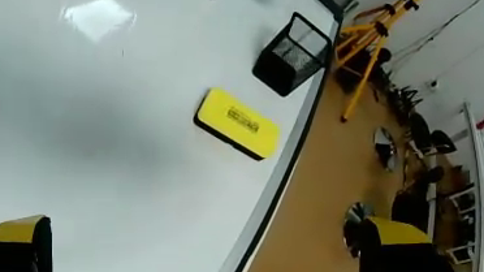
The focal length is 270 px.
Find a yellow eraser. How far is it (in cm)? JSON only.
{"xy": [223, 116], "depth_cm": 33.5}
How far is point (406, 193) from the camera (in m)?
1.173
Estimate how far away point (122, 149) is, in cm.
29.1
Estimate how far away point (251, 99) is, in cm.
40.2
